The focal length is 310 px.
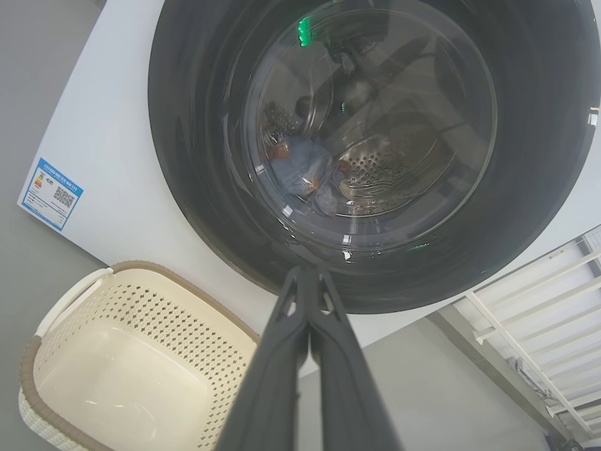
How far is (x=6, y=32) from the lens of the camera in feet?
2.272

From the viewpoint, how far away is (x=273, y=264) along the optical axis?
435 millimetres

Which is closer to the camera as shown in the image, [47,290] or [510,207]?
[510,207]

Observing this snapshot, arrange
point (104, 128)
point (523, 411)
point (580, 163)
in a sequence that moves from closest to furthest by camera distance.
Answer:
point (580, 163)
point (104, 128)
point (523, 411)

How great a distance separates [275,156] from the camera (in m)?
0.473

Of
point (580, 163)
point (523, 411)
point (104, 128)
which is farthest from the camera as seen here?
point (523, 411)

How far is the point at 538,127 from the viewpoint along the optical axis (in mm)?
305

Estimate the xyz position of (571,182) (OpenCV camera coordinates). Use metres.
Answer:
(0.299, -0.048, 0.311)

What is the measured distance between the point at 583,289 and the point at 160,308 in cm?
190.1

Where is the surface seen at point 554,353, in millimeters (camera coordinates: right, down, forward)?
(1515, 761, 1629)

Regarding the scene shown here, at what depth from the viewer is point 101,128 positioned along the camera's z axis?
1.298 feet

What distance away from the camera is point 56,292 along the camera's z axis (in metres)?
0.466

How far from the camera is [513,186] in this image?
0.341 meters

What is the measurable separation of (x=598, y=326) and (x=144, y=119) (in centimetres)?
221.1

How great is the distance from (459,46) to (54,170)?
53.7 centimetres

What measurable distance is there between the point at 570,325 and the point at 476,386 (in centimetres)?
65.9

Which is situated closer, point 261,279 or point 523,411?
point 261,279

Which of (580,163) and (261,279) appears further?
(261,279)

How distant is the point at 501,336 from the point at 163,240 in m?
1.899

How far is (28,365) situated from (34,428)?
6.9cm

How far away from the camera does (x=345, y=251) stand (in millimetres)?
450

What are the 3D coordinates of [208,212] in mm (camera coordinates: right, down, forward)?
(-120, -16, 408)

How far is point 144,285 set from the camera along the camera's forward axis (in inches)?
18.28
